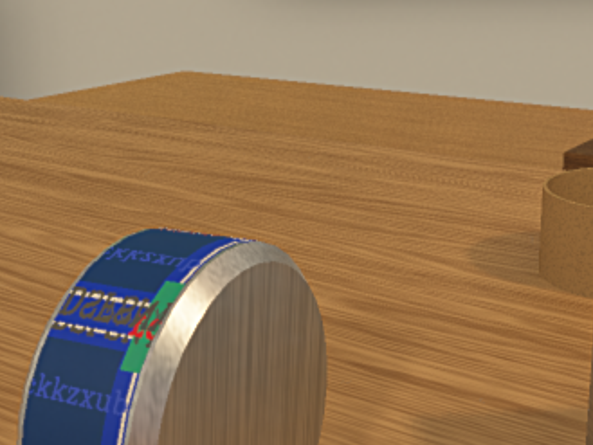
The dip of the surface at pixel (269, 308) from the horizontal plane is 90°.
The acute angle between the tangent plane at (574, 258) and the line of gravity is 0°.
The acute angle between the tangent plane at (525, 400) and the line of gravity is 90°.
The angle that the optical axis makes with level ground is 16°.
